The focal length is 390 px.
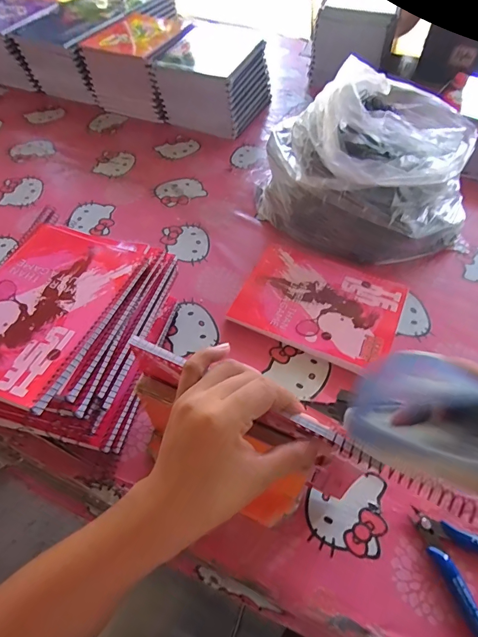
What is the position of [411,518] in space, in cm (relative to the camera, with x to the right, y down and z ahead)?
(15.9, 18.5, 35.9)

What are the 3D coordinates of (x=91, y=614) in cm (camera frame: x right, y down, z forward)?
(-9.6, 19.4, 25.5)

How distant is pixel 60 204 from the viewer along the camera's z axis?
64.1cm

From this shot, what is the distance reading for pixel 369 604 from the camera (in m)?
0.324

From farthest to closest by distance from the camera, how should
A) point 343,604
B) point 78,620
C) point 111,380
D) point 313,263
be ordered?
1. point 313,263
2. point 111,380
3. point 343,604
4. point 78,620

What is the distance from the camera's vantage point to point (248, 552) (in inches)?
13.67

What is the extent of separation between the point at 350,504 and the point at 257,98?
78.9cm

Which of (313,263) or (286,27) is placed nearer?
(313,263)

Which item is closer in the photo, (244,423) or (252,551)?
(244,423)

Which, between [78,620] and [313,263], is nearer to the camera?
[78,620]

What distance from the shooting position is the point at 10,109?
2.739 ft

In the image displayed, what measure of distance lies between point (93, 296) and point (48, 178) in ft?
1.399

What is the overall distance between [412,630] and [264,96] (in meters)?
0.912

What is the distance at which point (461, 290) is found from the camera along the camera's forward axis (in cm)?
53.8

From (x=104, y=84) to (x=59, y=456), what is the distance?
30.24 inches

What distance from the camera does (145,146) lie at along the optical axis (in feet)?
2.474

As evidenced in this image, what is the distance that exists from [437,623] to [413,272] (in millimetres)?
403

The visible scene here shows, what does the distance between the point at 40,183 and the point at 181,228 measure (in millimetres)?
287

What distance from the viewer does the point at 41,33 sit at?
0.844 metres

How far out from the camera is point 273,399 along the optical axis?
0.789 feet

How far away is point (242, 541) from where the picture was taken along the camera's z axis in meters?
0.351

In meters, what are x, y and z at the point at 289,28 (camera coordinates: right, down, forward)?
(0.202, -1.161, 1.557)

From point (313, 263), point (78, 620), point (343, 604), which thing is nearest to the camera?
point (78, 620)
